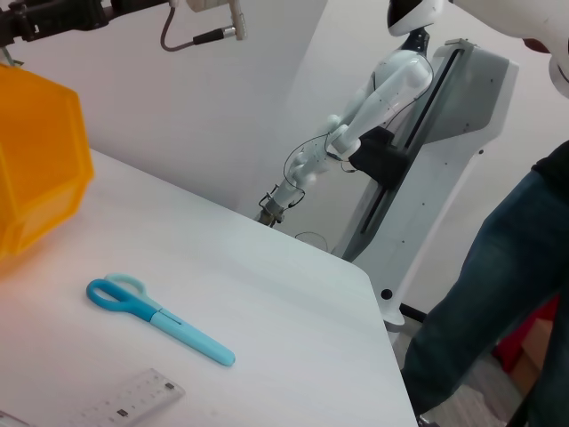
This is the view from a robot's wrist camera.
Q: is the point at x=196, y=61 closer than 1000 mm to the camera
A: Yes
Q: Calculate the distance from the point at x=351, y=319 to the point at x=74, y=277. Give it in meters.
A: Going straight from the point at x=351, y=319 to the point at x=74, y=277 covers 0.290 m.
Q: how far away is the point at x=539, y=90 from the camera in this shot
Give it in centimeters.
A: Relative to the camera, the point at x=539, y=90 sits at a depth of 245.4 cm.
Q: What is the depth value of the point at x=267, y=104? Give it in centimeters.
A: The range from the camera to the point at x=267, y=104 is 76.7 cm.
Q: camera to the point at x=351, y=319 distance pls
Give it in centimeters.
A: The range from the camera to the point at x=351, y=319 is 57.9 cm.
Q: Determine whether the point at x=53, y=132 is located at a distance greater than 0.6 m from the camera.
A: No
